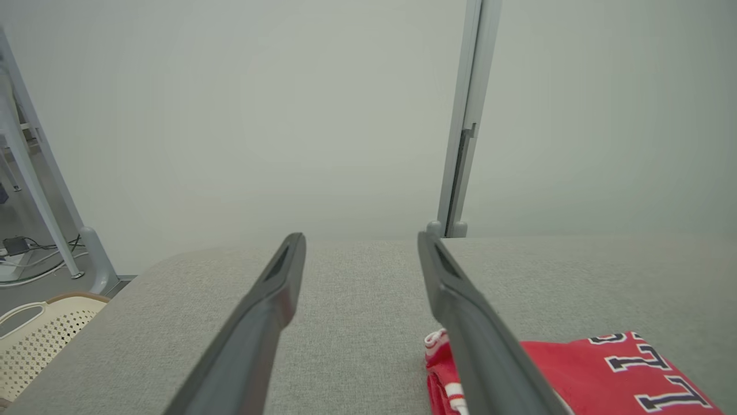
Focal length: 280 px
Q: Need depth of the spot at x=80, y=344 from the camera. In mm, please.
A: The camera is 284 mm from the spot at x=80, y=344.
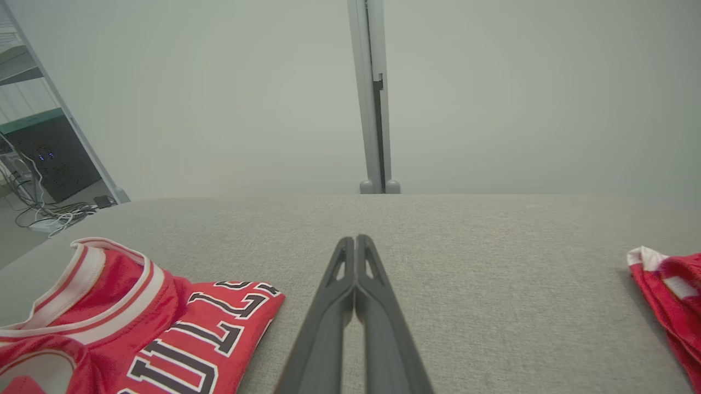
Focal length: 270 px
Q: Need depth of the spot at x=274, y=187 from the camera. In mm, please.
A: The camera is 857 mm from the spot at x=274, y=187.
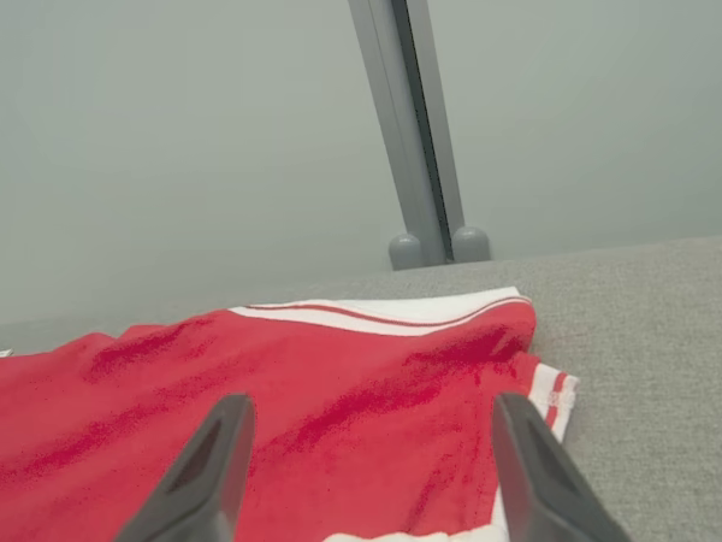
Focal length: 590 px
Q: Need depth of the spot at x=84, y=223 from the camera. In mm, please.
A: The camera is 792 mm from the spot at x=84, y=223.
